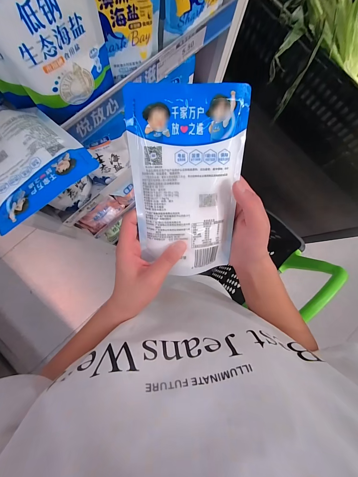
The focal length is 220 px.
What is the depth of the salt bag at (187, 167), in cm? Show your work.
Edges: (187, 85), (187, 275)
Physical size: about 20.3 cm
Size in pixels = 275 - 85 = 190 px
Distance = focal length * physical size / size in pixels = 220 * 20.3 / 190 = 23.5 cm
